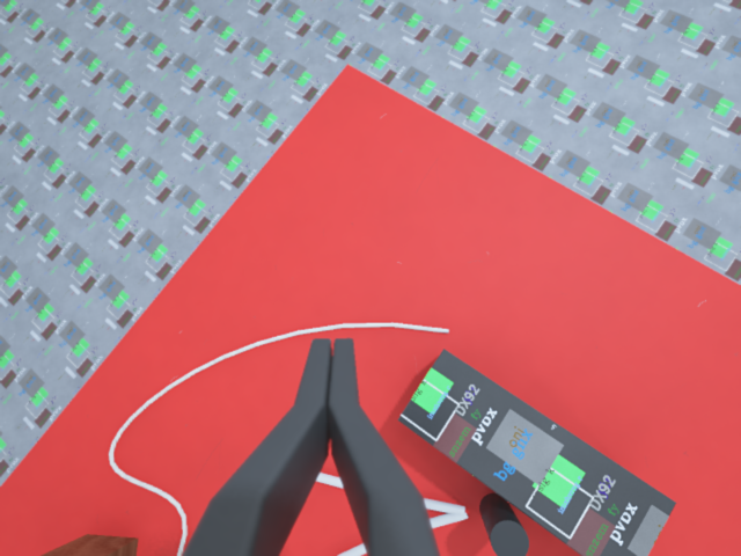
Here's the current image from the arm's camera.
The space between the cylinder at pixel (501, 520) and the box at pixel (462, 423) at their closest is 0.5cm.
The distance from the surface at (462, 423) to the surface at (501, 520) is 5.4cm.
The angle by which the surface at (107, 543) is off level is 90°.
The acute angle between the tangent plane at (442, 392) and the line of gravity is 90°.
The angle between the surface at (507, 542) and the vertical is 90°.
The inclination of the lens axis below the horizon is 74°.
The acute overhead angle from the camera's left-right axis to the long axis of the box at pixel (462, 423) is 35°.
